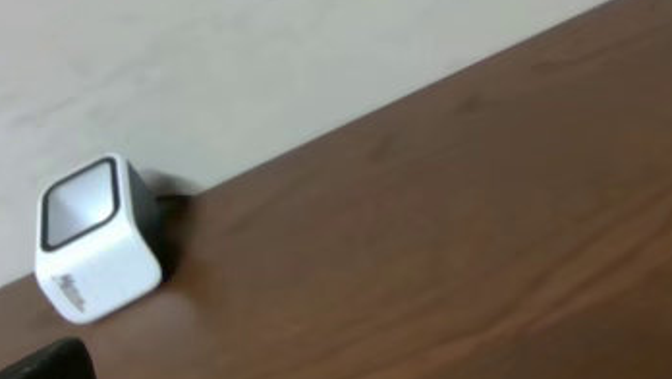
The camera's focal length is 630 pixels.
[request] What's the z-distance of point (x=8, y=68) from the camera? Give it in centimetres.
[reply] 57.8
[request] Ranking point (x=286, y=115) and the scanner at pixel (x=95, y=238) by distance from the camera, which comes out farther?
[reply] point (x=286, y=115)
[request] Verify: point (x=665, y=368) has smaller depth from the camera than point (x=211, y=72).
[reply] yes
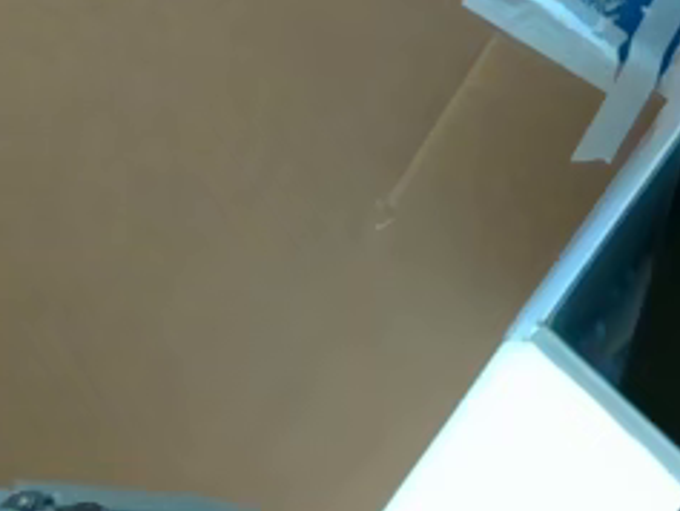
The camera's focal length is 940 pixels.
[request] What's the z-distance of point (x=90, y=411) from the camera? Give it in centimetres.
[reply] 61.3
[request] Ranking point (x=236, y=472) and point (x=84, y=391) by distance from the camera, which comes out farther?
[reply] point (x=236, y=472)
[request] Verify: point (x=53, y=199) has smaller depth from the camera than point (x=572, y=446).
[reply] yes
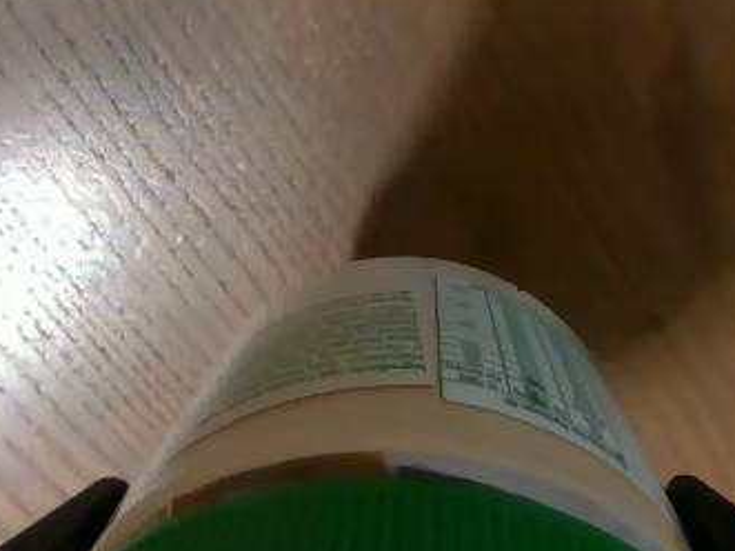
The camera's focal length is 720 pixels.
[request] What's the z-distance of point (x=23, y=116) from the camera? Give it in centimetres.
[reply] 13.6
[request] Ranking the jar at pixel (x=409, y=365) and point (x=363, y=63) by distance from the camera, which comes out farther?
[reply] point (x=363, y=63)
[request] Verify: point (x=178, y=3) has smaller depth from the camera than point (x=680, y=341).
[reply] yes
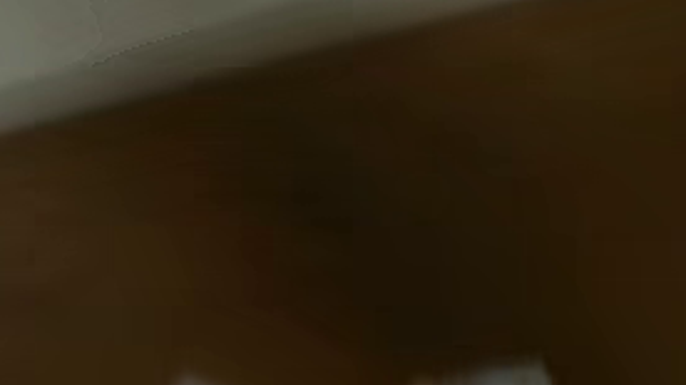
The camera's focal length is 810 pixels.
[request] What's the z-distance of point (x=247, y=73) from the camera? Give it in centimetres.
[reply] 45.1
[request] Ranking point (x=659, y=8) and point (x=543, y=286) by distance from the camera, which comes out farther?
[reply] point (x=659, y=8)
